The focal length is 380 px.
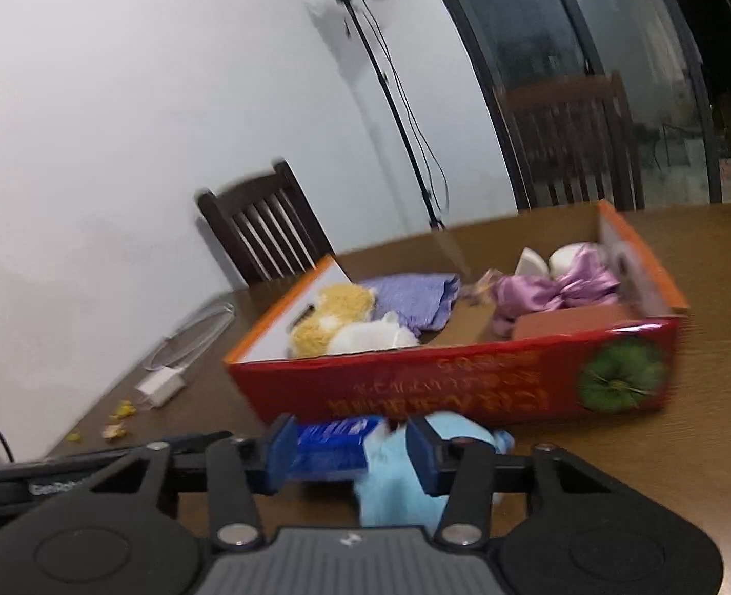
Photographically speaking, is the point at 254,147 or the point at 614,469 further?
the point at 254,147

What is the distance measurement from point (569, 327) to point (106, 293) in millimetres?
751

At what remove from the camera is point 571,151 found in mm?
1075

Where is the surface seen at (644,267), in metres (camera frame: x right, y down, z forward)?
(0.189, -0.025, 0.208)

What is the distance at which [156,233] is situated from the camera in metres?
0.742

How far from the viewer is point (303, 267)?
110.5cm

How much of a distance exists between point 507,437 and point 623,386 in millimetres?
76

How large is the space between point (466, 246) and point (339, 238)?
105.9 centimetres

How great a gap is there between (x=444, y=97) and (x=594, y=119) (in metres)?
0.799

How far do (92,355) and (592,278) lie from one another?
0.765 meters

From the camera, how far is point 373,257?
0.461 meters

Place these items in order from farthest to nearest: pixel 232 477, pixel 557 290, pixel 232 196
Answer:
pixel 232 196 > pixel 557 290 > pixel 232 477

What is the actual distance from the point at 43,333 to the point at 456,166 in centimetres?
176.1

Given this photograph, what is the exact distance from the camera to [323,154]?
1.416 meters

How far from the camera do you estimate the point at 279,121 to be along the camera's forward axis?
1201 mm

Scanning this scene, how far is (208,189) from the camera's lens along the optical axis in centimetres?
89.4

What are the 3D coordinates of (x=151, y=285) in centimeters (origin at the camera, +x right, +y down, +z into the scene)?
(-45.2, -3.4, 72.0)

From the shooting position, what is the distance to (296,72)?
4.333ft

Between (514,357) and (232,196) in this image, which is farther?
(232,196)

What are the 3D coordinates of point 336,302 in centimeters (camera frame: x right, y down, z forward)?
(-2.8, 0.5, 35.8)

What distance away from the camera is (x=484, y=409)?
0.223 m

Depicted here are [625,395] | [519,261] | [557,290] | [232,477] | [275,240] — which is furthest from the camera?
[275,240]
